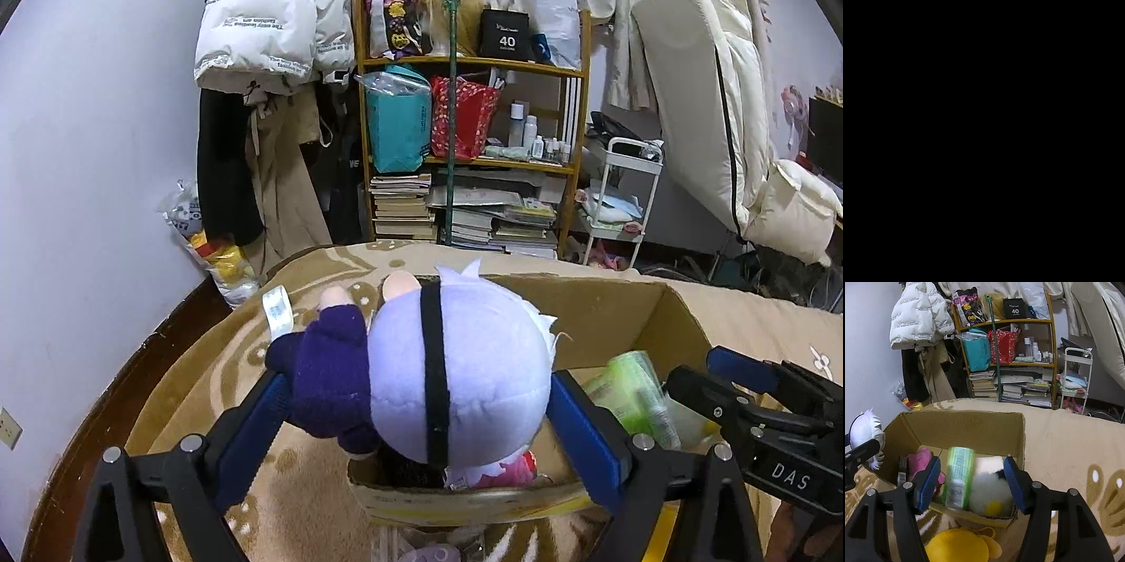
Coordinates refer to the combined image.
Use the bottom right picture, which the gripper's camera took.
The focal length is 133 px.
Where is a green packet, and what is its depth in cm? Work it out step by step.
Position in the image: (959, 475)
Edge pixels: (945, 476), (972, 479)
Size in the image = √((972 − 945)² + (479 − 476)²) = 27 px
True size ≈ 3.0 cm
Distance = focal length × true size ÷ size in the image = 133 × 3.0 ÷ 27 = 14.8 cm
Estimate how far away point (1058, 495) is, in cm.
6.4
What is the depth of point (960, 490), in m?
0.13
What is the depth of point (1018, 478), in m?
0.08
